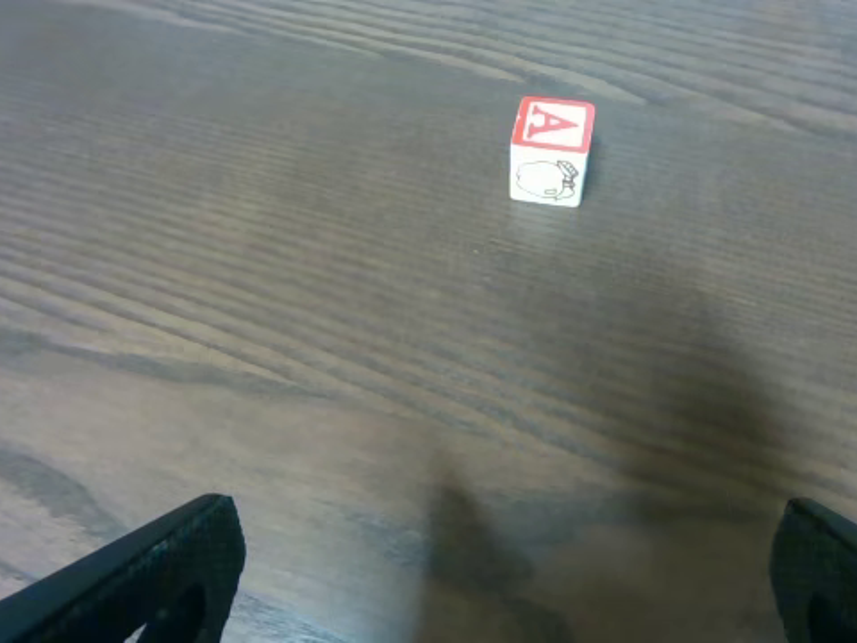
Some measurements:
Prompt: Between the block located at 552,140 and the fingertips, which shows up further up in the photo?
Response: the block located at 552,140

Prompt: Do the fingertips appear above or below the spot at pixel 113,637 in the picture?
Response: above

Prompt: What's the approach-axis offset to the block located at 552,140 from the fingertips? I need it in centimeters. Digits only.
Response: 16.2

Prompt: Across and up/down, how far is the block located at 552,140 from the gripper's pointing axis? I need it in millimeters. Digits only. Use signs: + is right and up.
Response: [+20, +37]

